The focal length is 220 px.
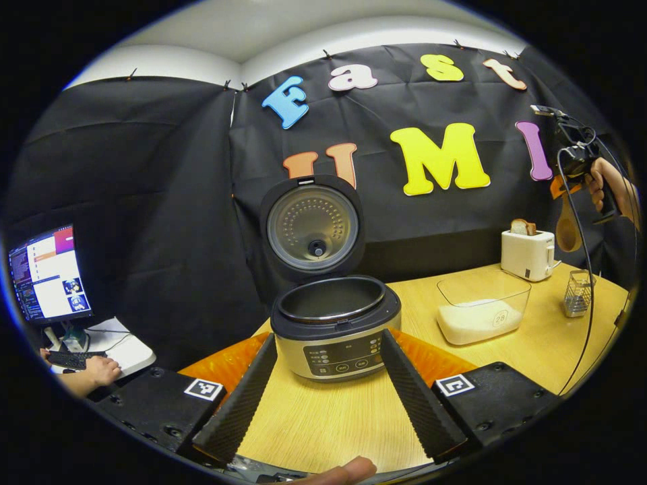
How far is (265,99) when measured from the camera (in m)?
0.87

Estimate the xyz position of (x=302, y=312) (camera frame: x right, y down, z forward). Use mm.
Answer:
(-32, 119, 301)

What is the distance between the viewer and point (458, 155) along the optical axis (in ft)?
1.85

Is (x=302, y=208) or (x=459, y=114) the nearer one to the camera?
(x=302, y=208)

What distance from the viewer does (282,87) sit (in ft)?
2.69

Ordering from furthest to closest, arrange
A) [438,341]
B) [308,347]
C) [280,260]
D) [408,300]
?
[408,300] > [280,260] > [438,341] > [308,347]

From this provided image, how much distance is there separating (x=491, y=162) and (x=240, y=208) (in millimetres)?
1037

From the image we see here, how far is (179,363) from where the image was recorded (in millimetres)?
606

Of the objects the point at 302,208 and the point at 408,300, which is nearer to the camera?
the point at 302,208

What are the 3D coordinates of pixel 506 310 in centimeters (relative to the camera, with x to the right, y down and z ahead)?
(33.7, 14.4, 26.6)

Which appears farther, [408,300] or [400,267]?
[400,267]

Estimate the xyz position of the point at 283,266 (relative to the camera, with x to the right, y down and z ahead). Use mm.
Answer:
(-86, 58, 450)

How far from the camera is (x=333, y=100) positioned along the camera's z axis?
0.73 metres

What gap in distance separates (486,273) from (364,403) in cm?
65.5

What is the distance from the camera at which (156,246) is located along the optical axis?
63.5cm

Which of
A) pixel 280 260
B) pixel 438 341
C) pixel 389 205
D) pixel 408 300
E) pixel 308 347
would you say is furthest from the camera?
pixel 389 205

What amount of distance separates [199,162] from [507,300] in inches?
48.85

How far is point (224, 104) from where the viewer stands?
2.834ft

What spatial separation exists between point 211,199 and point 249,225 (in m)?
0.22

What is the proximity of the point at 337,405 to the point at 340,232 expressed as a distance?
373 mm

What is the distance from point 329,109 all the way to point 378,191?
47.4 cm

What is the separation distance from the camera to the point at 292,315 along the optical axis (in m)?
0.29

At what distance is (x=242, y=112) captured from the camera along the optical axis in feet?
3.00
